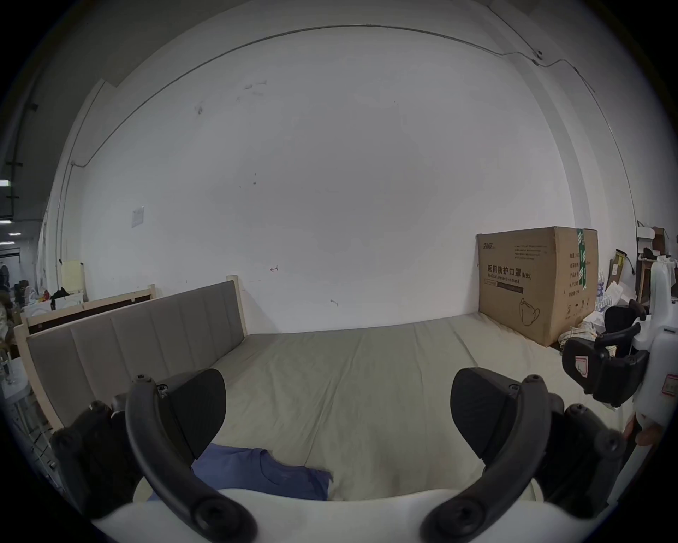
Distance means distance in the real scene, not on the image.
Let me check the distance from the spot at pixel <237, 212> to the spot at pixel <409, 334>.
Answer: Around 1.211 meters
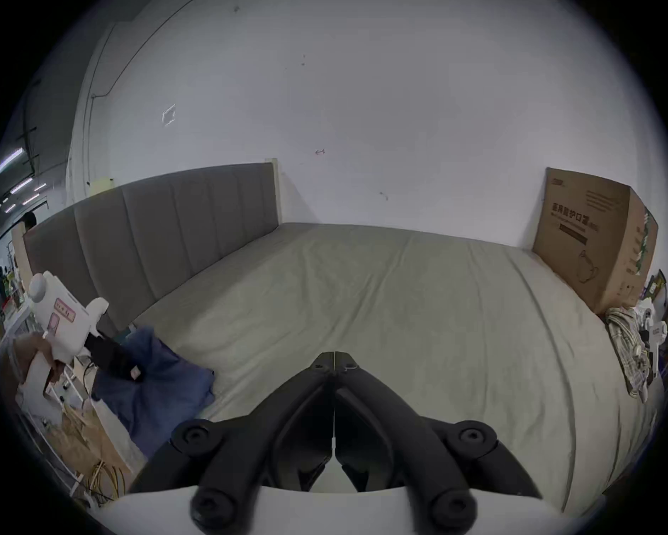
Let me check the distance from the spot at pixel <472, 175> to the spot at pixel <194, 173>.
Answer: Around 1.171 meters
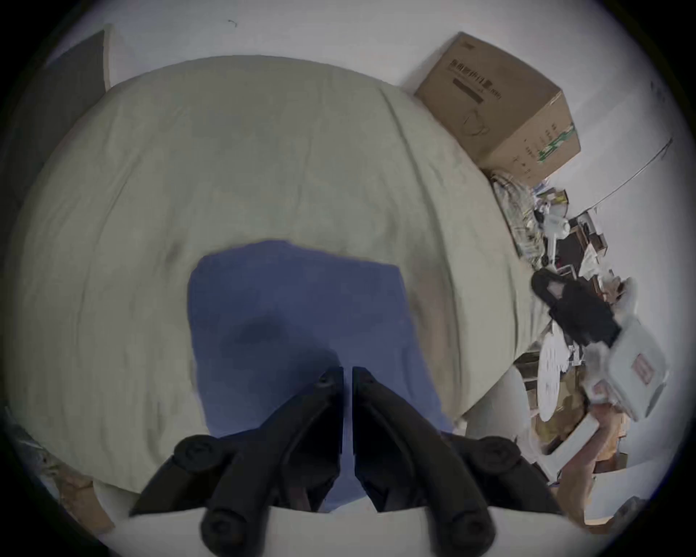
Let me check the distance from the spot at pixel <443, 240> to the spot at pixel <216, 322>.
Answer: Around 0.322 meters
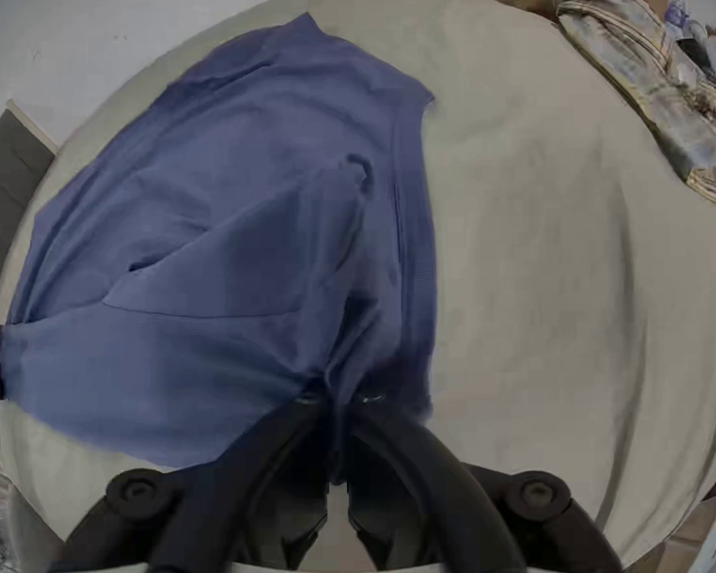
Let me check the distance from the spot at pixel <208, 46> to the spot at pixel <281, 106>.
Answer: Around 0.485 meters
